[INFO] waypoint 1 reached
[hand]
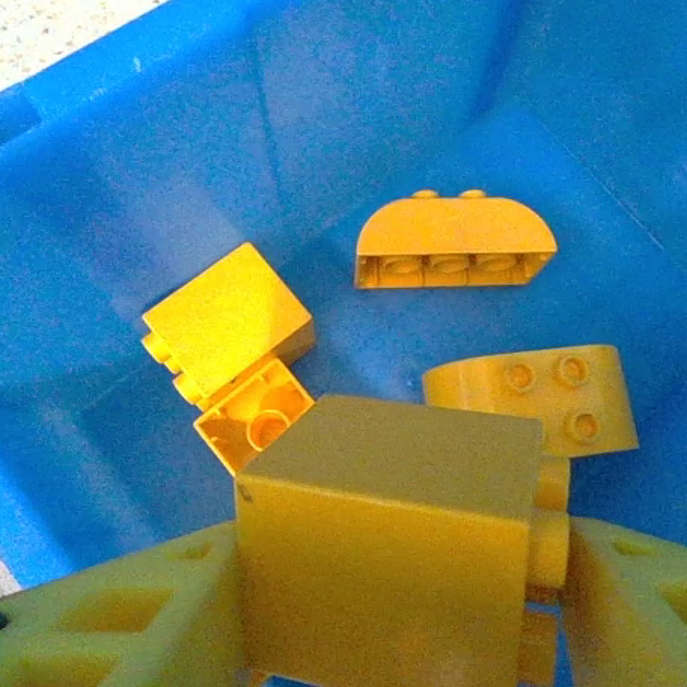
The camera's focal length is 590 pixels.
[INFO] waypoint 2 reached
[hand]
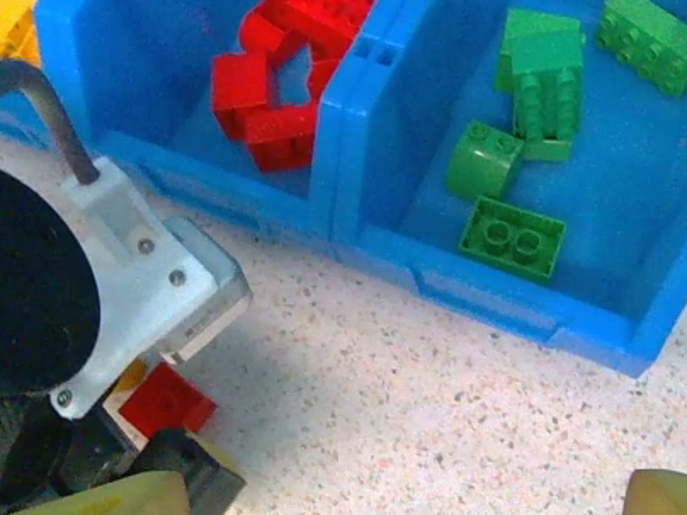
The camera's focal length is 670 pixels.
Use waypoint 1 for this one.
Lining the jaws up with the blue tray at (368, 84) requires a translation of 1.1 centimetres left and 6.1 centimetres up.
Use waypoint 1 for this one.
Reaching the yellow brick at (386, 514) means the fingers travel 0.3 centimetres left, 1.9 centimetres up and 1.2 centimetres back.
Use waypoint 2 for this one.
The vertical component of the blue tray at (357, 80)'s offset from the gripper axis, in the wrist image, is 1.6 centimetres up.
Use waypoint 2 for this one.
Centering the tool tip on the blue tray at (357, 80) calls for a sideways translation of 1.8 centimetres left.
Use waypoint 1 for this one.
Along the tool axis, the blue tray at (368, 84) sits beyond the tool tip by 10.6 centimetres.
